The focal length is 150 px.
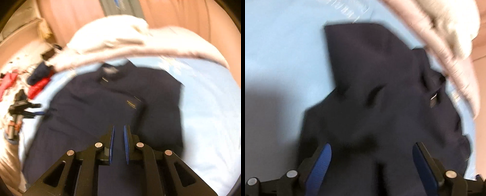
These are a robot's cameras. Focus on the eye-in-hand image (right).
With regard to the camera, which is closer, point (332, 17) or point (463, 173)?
point (332, 17)

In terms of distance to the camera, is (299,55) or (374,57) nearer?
(299,55)

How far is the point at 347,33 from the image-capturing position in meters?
0.192

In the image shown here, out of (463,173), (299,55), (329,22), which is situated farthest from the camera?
(463,173)

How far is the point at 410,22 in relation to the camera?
355mm

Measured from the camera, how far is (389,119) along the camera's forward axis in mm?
190

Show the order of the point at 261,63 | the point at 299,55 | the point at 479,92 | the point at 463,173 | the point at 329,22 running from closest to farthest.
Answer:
1. the point at 261,63
2. the point at 299,55
3. the point at 329,22
4. the point at 463,173
5. the point at 479,92

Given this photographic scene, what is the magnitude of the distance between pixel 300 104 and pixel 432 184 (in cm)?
13.6

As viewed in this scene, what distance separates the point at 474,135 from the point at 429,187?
81.6 cm

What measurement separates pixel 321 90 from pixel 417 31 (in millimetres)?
336

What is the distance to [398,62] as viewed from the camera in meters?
0.247

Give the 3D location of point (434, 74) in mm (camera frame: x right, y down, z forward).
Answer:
(180, -63, 357)

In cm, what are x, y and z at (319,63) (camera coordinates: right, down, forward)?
(-5.5, -4.2, 17.1)

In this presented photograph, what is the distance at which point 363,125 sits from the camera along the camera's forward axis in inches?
6.32

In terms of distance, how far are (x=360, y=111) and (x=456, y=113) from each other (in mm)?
397

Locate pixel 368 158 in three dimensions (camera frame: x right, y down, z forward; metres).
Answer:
(0.003, 0.066, 0.154)

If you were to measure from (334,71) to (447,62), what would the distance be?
42.5cm

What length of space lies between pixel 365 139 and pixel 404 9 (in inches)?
13.40

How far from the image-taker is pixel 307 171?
0.073 metres

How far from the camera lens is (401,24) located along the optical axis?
0.354 meters

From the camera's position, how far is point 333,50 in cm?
17.1

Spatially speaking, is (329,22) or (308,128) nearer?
(308,128)

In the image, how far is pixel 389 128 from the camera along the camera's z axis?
18.7cm
